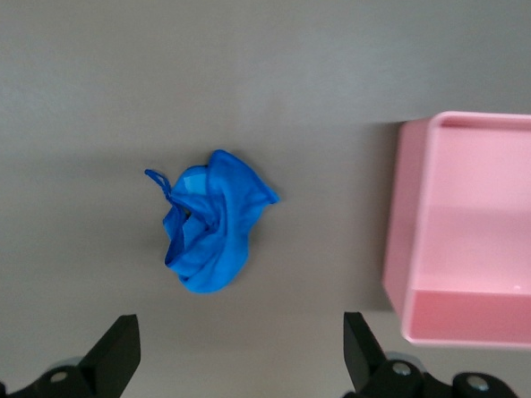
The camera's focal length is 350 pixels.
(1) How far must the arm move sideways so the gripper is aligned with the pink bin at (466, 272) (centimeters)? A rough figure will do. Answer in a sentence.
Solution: Laterally, the pink bin at (466, 272) lies away from the gripper tips by 27cm to the right.
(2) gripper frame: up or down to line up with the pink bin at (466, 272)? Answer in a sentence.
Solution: In the gripper's own frame, the vertical direction toward the pink bin at (466, 272) is down.
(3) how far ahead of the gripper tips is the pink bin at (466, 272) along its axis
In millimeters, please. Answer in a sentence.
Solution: Measured along the approach axis, the fingertips are short of the pink bin at (466, 272) by 269mm.
